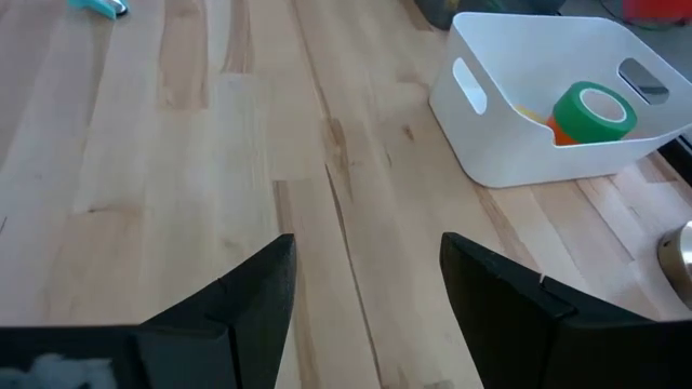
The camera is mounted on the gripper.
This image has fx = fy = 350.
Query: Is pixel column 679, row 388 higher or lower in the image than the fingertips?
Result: lower
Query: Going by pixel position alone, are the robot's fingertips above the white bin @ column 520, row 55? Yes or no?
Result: no
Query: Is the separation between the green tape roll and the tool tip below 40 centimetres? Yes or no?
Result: yes
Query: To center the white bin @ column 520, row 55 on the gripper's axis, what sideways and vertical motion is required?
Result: 16.8 centimetres to the right and 6.3 centimetres up
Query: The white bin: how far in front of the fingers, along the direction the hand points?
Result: 28.4 centimetres
